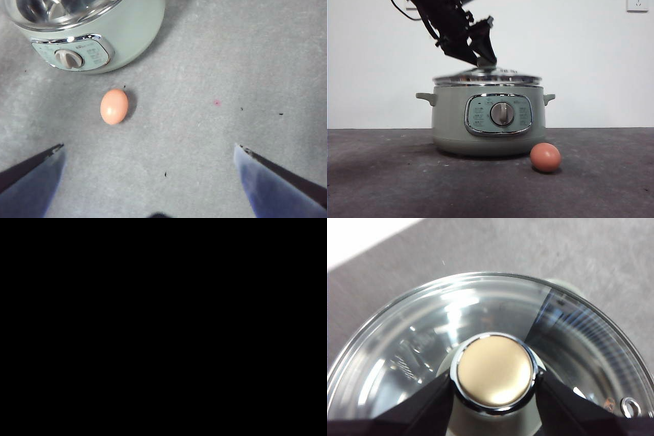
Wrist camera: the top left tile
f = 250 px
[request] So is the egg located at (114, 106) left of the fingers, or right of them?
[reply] left
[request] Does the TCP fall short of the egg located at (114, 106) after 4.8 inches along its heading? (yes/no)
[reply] yes
